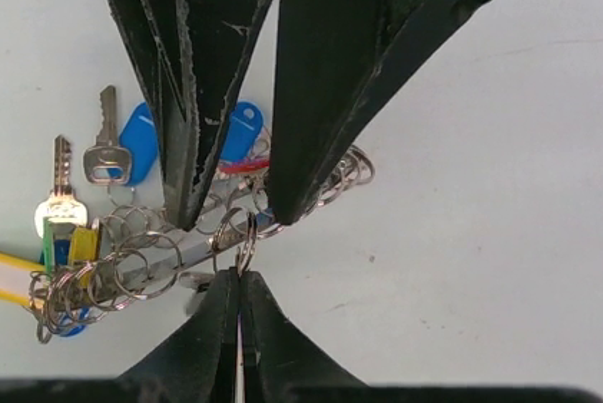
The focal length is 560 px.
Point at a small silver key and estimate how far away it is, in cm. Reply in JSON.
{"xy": [109, 162], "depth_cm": 29.1}
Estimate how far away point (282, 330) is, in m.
0.099
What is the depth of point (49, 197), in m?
0.286
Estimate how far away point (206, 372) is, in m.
0.081
